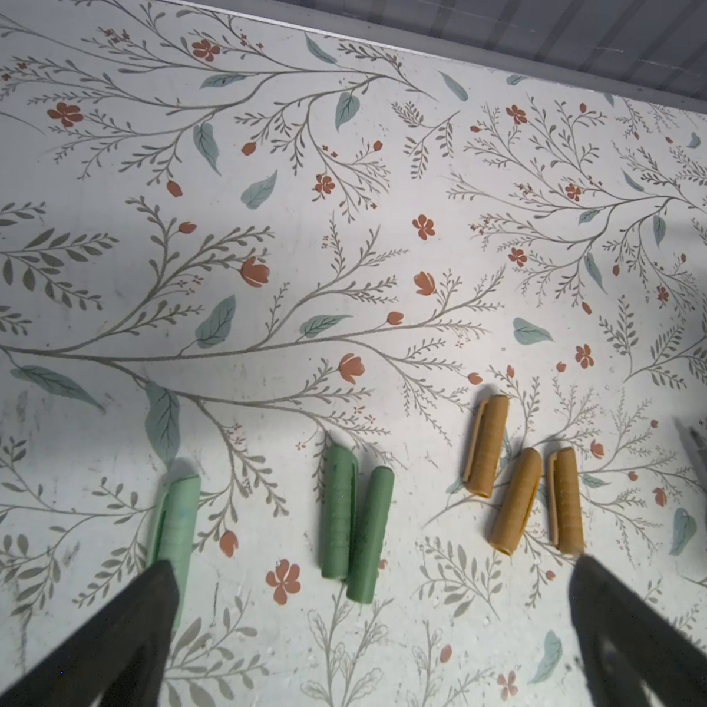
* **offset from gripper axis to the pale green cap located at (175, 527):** 8.4 cm to the left, 5.2 cm down
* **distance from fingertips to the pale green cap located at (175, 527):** 11.5 cm
